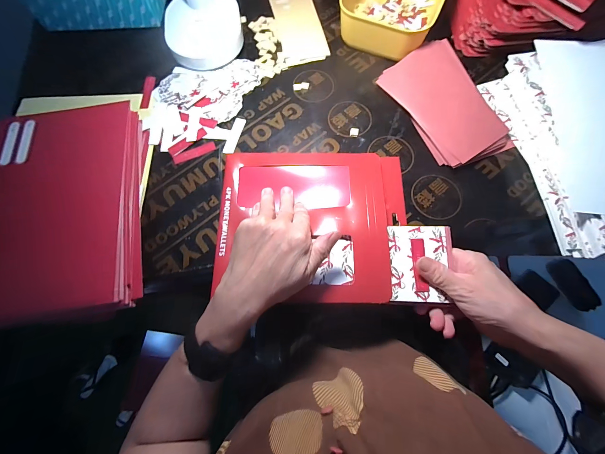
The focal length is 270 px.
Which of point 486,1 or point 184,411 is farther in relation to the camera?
point 486,1

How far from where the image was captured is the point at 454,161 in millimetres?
350

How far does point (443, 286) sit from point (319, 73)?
35.5 cm

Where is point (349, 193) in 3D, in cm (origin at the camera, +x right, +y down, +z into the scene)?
(6.0, -4.4, 34.5)

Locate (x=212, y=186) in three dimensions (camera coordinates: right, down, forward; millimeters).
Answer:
(-122, -55, 366)

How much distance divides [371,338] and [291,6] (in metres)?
0.58

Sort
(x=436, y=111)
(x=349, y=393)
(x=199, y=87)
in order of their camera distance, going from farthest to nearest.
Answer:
(x=199, y=87)
(x=436, y=111)
(x=349, y=393)

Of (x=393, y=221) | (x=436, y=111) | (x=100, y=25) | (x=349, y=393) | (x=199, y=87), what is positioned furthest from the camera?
(x=100, y=25)

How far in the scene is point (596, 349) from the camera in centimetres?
22.1

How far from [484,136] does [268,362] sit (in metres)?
0.39

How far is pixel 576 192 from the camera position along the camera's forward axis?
465 millimetres

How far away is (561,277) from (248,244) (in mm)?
768

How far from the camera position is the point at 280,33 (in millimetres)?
448

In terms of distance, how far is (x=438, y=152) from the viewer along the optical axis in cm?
36.2

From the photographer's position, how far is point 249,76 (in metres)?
0.42

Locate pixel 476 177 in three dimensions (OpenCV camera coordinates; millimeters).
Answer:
(231, -66, 358)

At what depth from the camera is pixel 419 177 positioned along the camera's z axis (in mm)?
360

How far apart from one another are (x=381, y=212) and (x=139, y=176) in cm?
32.3

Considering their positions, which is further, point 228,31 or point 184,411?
point 228,31

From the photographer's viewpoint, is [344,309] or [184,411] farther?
[344,309]

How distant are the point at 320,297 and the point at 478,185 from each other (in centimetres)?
25.7

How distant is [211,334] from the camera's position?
0.868 feet

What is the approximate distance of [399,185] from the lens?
356 millimetres
